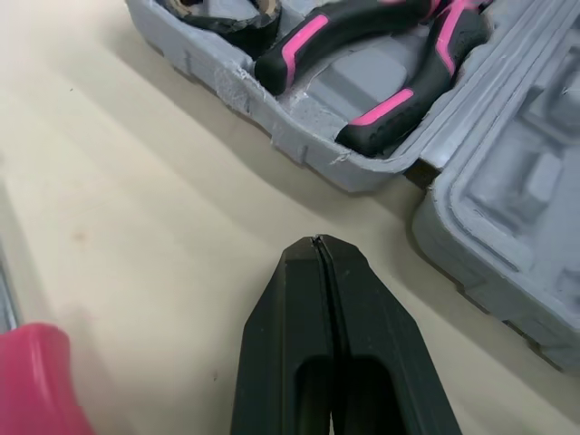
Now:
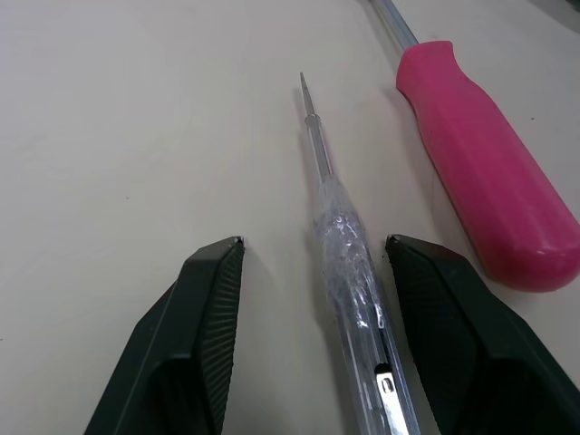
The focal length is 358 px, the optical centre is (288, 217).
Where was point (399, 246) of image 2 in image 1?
on the gripper
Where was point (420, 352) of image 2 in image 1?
on the gripper
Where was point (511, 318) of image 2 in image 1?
on the gripper
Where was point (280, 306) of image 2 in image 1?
out of view
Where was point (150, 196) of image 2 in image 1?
out of view
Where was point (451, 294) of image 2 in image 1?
on the gripper
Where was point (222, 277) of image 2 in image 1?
on the gripper
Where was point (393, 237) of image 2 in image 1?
on the gripper
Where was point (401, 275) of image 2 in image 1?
on the gripper
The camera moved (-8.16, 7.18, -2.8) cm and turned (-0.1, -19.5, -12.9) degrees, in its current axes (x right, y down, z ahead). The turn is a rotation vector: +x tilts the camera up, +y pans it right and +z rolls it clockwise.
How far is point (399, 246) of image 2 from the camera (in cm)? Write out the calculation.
Same point in image 1: it moves with the camera, so can't triangulate
Estimated depth ≈ 9.5 cm
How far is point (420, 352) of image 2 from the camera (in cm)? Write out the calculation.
Same point in image 1: it moves with the camera, so can't triangulate
Estimated depth ≈ 7.8 cm
